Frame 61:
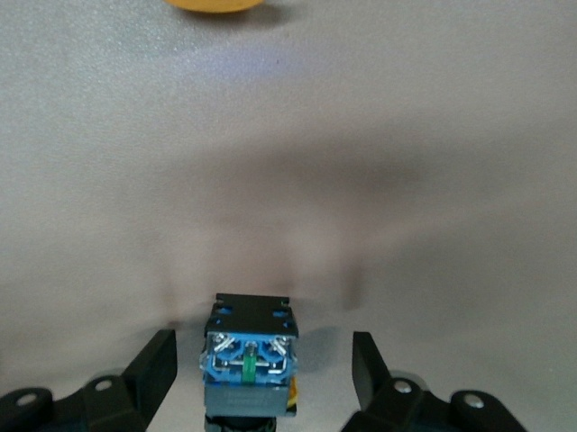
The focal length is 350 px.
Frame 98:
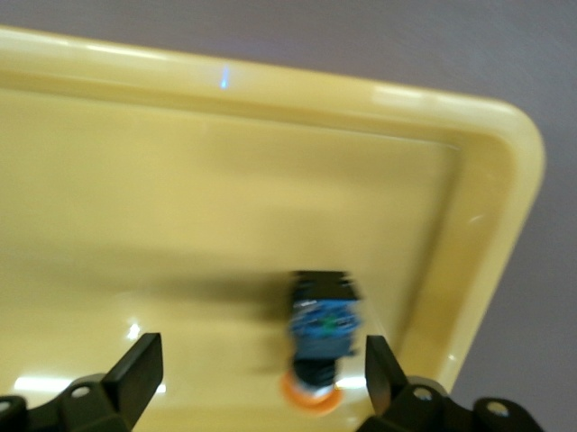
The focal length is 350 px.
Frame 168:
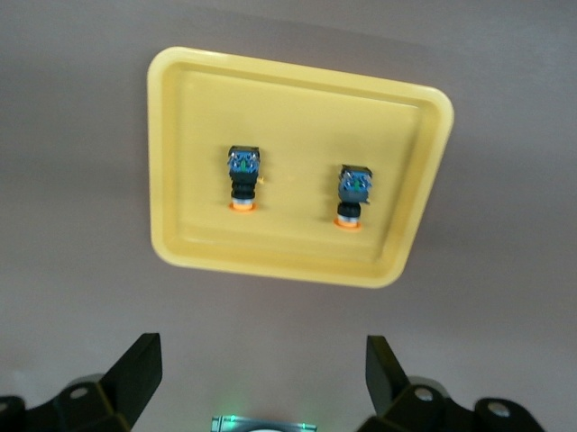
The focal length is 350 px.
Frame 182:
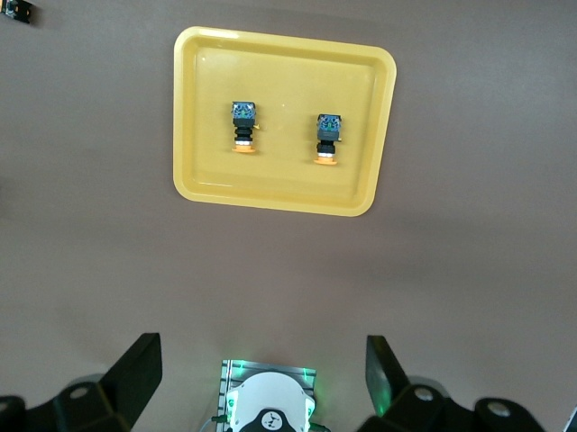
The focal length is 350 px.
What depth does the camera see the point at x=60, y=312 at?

0.683m

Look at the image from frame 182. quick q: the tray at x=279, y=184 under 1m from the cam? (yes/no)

yes

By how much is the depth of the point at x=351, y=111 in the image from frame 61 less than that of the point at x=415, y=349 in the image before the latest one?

0.436m

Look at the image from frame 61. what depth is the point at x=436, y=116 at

0.135m

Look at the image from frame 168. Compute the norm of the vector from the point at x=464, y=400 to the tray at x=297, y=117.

0.585m

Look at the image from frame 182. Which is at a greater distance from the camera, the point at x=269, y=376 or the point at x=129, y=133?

the point at x=269, y=376

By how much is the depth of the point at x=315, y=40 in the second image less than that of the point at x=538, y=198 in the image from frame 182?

0.452m

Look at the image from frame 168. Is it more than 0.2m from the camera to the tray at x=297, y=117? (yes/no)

yes

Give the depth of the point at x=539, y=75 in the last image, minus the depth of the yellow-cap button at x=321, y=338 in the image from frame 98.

0.360m

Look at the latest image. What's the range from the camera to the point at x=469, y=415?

0.103m

